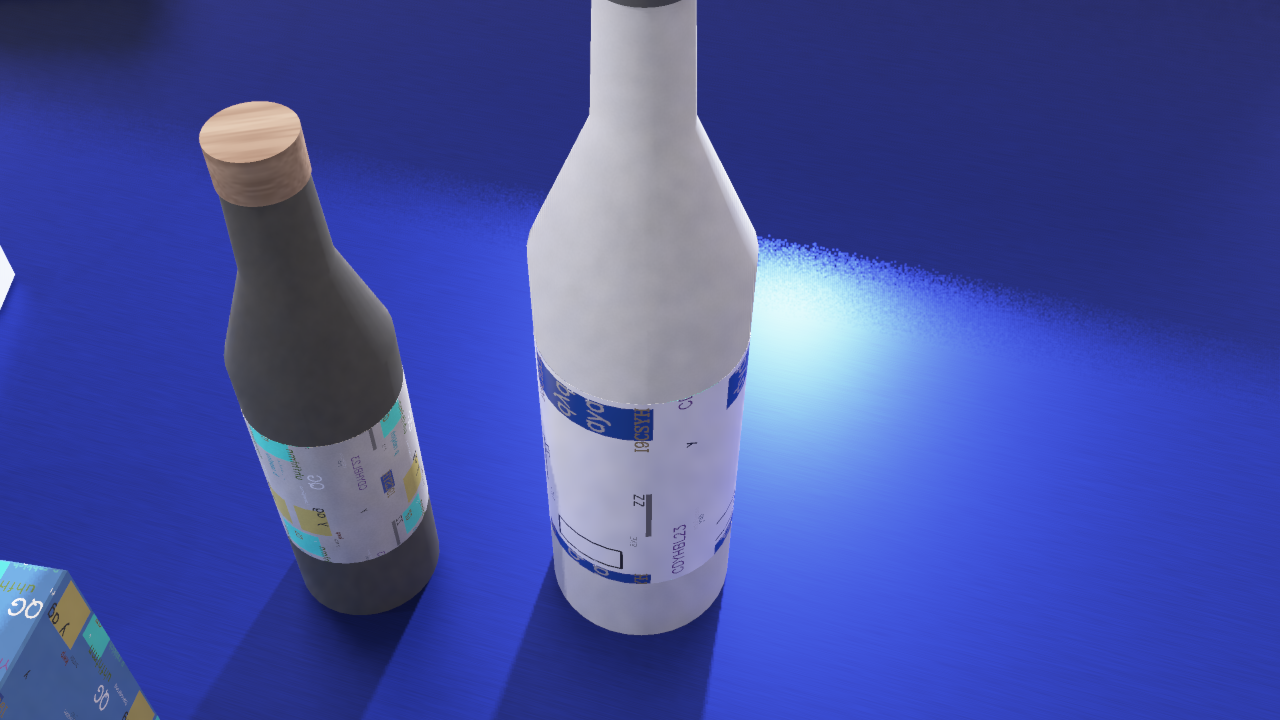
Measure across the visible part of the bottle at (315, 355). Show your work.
True size ≈ 5.8 cm
Edges: (233, 385), (393, 328)
Size in pixels = sqrt((393 - 233)^2 + (385 - 328)^2) = 170 px
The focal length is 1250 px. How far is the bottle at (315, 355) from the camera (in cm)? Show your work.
Depth = focal length * true size / size in pixels = 1250 * 5.8 / 170 = 42.6 cm
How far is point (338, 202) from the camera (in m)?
0.71
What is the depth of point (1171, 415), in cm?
60.3
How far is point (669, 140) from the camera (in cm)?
36.1
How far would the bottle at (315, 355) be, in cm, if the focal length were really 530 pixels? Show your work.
Depth = focal length * true size / size in pixels = 530 * 5.8 / 170 = 18.1 cm
